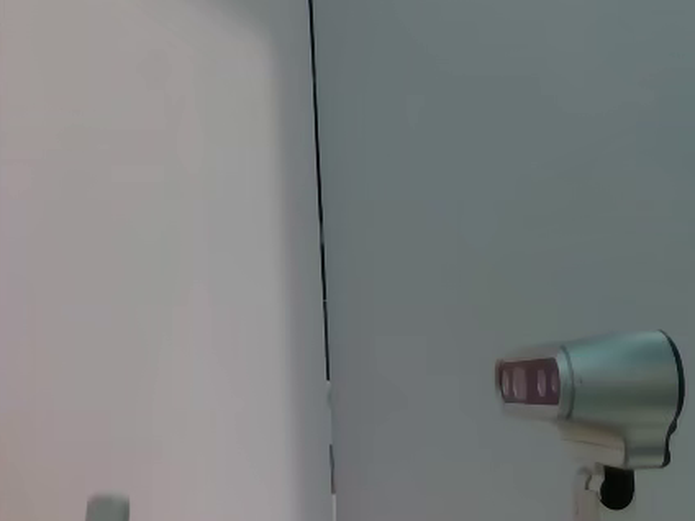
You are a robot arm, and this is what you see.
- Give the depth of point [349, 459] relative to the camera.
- 89.9 centimeters
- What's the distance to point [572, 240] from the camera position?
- 84.0 centimeters
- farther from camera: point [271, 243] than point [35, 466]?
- yes
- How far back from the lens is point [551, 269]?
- 84.4 centimeters
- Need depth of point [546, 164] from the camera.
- 85.8 centimeters
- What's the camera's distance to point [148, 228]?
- 70.9 centimeters
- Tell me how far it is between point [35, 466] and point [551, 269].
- 45.4 centimeters
